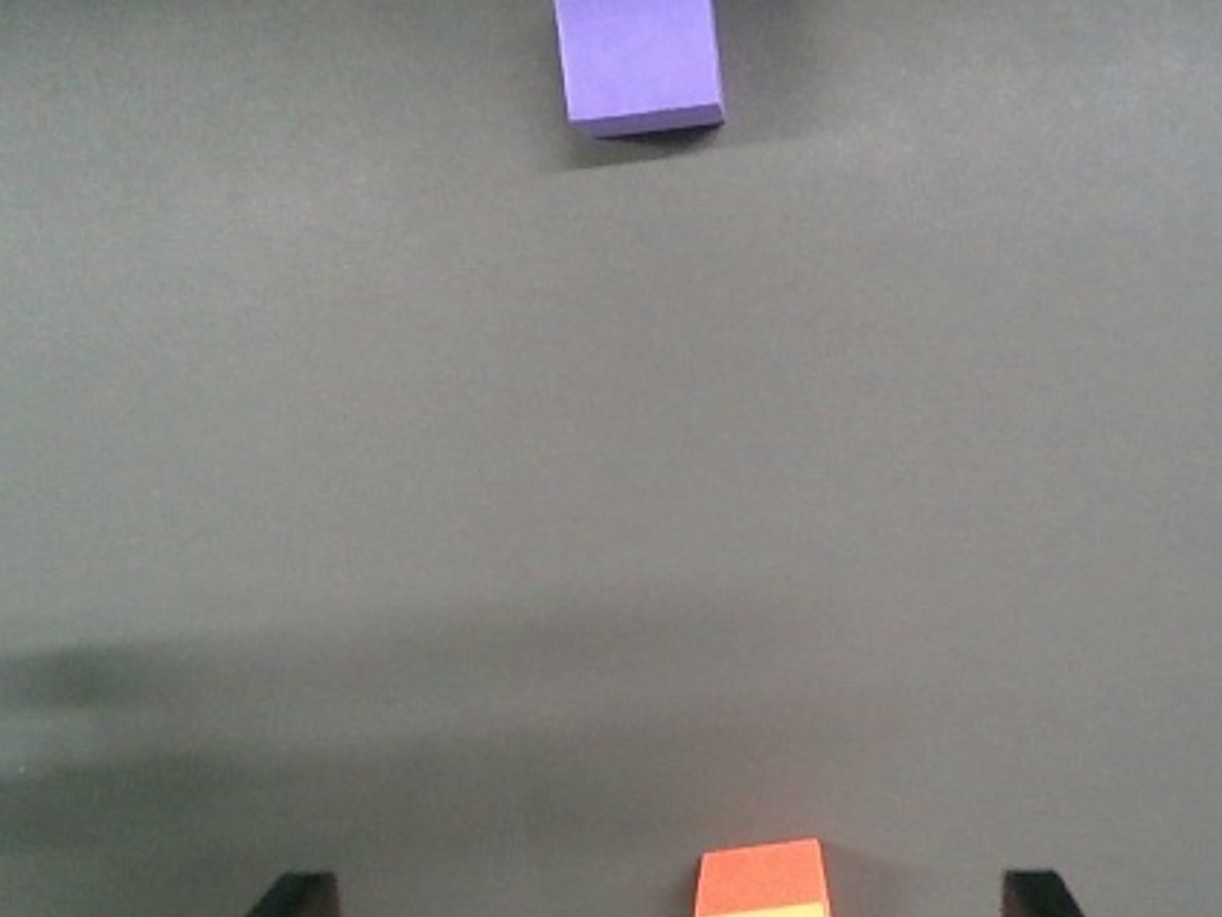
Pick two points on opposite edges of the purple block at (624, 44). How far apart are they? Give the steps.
True span ≈ 5.9 cm
Opposite edges: (563, 52), (713, 33)
Span in the image = √((713 - 563)² + (52 - 33)²) = 151 px
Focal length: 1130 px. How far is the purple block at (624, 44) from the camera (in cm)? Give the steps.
Depth = focal length × true span / span in the image = 1130 × 5.9 / 151 = 44.2 cm
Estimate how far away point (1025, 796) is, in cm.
56.2
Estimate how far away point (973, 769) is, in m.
0.56
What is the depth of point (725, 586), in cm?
54.5
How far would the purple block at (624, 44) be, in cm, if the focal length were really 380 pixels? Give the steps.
Depth = focal length × true span / span in the image = 380 × 5.9 / 151 = 14.8 cm
